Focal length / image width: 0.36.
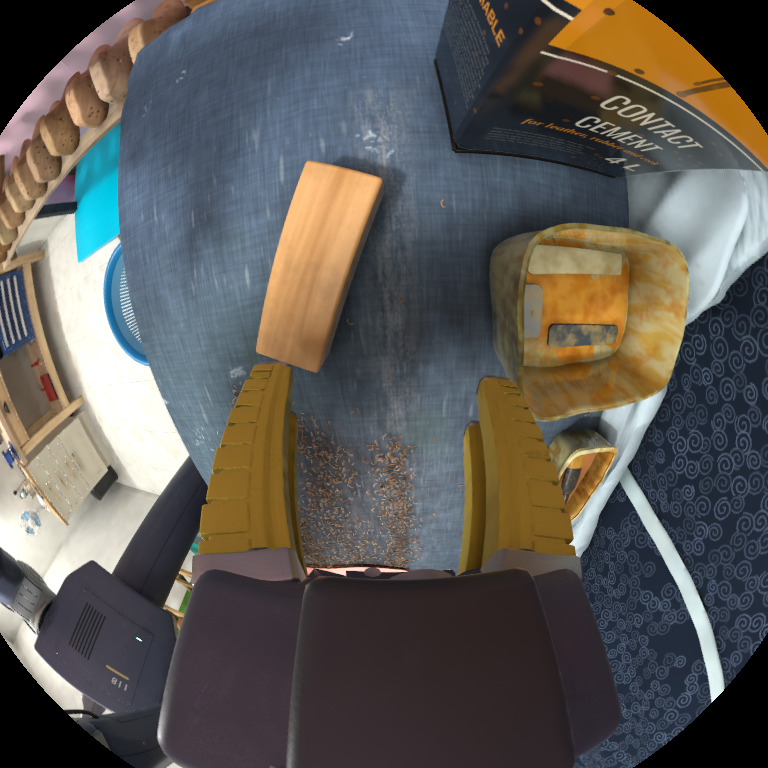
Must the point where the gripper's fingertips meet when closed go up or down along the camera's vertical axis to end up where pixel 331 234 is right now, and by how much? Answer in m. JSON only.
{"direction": "up", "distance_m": 0.106}

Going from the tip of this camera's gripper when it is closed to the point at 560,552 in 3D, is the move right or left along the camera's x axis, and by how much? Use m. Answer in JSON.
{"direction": "right", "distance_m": 0.045}

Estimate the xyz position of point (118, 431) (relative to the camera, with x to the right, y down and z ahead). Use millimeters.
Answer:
(-2223, 398, 1522)

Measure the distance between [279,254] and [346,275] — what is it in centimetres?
4.8

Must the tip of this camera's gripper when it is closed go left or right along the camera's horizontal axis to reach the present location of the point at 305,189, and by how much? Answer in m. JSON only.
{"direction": "left", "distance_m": 0.050}

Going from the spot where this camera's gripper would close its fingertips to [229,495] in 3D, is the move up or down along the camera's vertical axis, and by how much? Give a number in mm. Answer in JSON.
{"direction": "down", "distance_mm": 18}

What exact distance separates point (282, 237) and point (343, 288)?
0.06m

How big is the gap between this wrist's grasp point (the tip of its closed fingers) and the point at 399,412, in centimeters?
11.8

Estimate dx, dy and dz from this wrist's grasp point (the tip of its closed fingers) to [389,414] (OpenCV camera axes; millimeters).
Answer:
(5, 17, 117)

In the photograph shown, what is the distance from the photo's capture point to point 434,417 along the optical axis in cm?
26.4

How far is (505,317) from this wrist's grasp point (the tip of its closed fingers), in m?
0.10

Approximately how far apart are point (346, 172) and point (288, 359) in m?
0.14

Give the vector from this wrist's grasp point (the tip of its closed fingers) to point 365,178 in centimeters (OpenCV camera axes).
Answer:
(-1.2, -13.9, -0.9)

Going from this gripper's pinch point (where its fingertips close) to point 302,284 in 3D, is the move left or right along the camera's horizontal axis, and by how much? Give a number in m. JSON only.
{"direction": "left", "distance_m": 0.055}

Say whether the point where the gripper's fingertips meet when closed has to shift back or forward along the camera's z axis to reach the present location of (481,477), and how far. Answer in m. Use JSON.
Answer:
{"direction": "back", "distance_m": 0.030}

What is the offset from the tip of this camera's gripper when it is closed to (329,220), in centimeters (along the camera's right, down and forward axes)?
(-3.5, -11.5, 0.4)

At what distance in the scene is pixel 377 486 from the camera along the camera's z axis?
1.026ft

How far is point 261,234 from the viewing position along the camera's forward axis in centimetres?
18.8

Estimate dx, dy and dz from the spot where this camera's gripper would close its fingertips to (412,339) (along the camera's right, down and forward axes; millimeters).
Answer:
(23, -49, 81)

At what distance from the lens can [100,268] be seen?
928 millimetres
